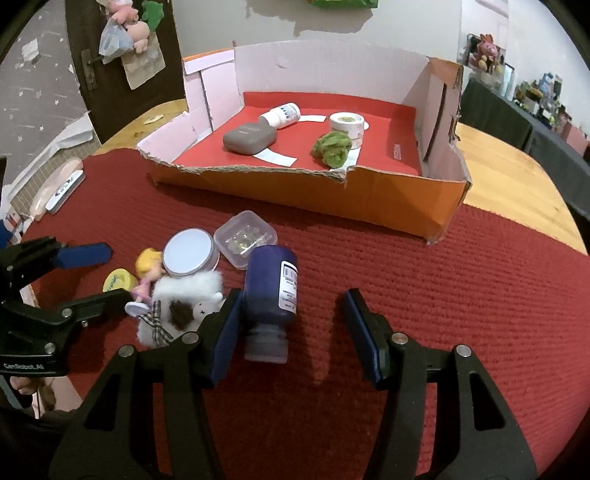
What is the depth value of the dark blue bottle?
10.8 centimetres
Can you tell whether the green scrunchie near column 332, row 147 is broader than 1 centimetre? Write 1 for yes and 0 for no.
1
the dark blue bottle how wide
2.5 centimetres
Which has more distance from the camera: the round white-lidded jar near column 191, row 252 or the cardboard box near column 415, row 194?
the round white-lidded jar
